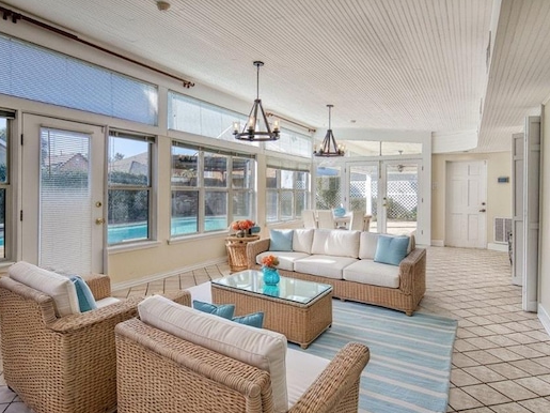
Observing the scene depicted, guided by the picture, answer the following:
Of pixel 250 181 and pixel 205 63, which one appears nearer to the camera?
pixel 205 63

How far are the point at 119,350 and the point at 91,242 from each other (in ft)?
9.63

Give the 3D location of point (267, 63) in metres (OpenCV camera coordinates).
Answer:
(-0.10, -1.75, 4.21)

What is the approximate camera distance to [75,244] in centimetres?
384

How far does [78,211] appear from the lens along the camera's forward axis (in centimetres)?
387

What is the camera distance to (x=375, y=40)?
10.9ft

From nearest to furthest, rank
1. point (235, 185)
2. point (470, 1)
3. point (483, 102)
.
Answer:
point (470, 1)
point (483, 102)
point (235, 185)

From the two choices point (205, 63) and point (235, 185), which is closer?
point (205, 63)

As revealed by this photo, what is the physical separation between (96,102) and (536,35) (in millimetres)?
4183

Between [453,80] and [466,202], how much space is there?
4.62m

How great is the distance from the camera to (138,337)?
1.39 metres

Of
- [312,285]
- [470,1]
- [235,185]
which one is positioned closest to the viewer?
[470,1]

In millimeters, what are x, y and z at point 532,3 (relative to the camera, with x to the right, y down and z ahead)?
(1279, -1011, 1796)

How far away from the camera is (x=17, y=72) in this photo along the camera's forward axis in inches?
129

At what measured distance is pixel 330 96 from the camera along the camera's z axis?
557 cm

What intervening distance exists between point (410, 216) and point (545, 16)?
6.93 meters

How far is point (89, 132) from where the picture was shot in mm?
3945

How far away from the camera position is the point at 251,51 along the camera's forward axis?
386cm

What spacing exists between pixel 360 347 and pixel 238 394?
735 mm

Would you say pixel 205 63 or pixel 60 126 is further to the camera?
pixel 205 63

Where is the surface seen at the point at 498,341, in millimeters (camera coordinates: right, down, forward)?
(1845, 1120, 3018)

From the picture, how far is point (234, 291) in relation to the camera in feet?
10.3

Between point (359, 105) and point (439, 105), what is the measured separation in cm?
123
